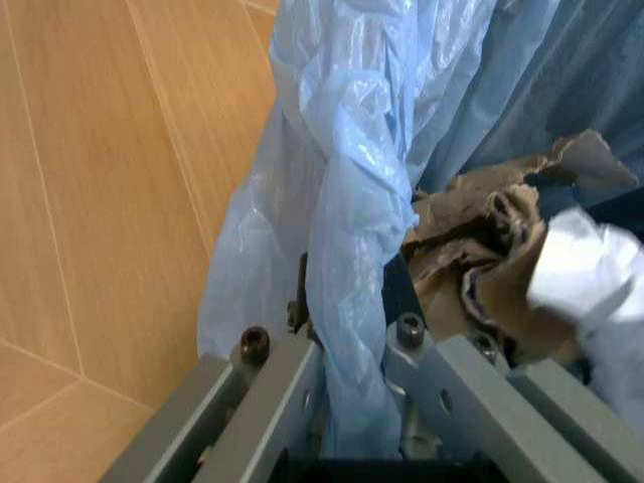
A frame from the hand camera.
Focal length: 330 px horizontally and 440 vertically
camera-to-spot at pixel (155, 206) distance: 0.379 m
the spot at pixel (208, 240) camera depth: 0.374 m
the spot at pixel (94, 234) z distance from camera: 0.360 m
the spot at pixel (109, 286) observed depth: 0.346 m
